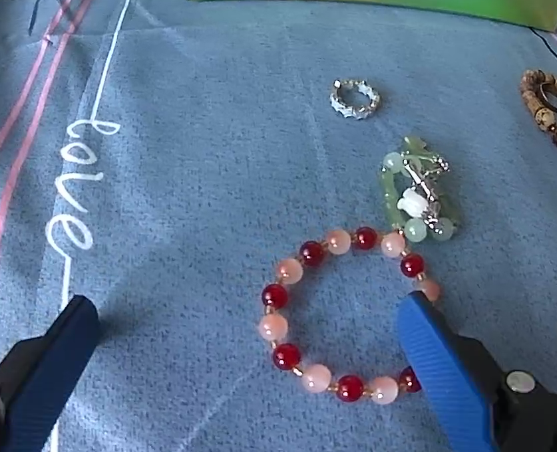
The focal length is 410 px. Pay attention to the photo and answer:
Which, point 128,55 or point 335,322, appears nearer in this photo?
point 335,322

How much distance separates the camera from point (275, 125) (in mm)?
165

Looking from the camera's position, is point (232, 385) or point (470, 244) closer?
point (232, 385)

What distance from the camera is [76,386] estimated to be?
4.11 inches

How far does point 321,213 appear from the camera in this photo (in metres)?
0.14

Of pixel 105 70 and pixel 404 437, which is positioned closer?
pixel 404 437

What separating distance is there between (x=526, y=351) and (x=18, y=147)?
8.47 inches

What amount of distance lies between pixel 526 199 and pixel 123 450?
0.17m

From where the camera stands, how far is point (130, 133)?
0.16 meters

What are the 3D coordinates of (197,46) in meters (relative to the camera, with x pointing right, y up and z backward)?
(-0.041, 0.092, -0.193)

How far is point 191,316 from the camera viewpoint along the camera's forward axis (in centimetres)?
12.0

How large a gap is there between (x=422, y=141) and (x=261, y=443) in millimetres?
129

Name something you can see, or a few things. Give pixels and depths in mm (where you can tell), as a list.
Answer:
- small silver ring (353,97)
- blue cloth (178,137): 159 mm

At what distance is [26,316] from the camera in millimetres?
114

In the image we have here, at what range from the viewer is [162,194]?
0.14 m

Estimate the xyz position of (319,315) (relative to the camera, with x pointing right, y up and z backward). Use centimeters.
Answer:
(1.3, -2.7, -12.3)

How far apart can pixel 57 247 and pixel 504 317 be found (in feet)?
0.51

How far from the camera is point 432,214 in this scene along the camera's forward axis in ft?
0.43
